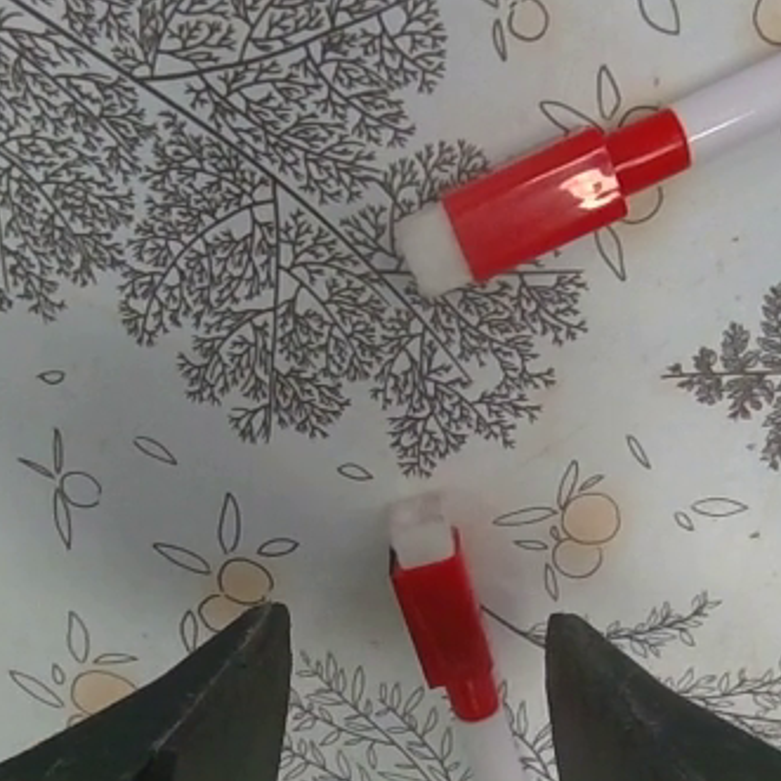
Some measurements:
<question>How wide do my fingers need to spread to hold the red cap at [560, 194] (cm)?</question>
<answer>1.3 centimeters</answer>
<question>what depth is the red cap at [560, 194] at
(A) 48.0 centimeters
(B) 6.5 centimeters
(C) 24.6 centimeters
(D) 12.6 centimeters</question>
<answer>D</answer>
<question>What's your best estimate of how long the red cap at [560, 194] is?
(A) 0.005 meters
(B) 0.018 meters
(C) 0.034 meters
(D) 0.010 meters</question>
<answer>C</answer>
